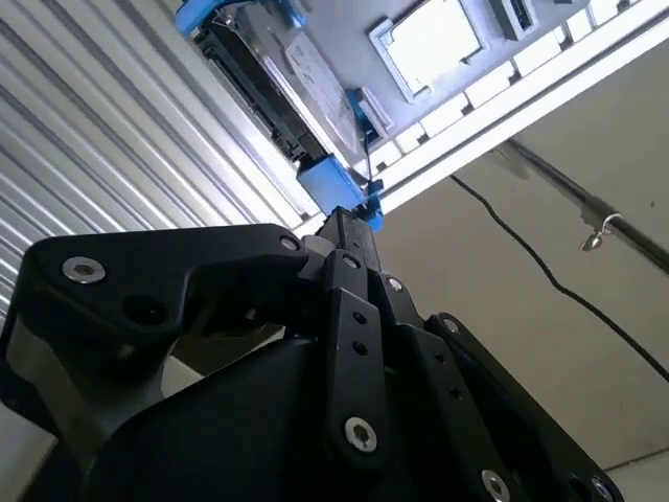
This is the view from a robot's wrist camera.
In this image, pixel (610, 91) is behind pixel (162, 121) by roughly 75.2 cm.
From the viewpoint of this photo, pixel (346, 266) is 11.8 cm away.
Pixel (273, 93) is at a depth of 16.4 cm.
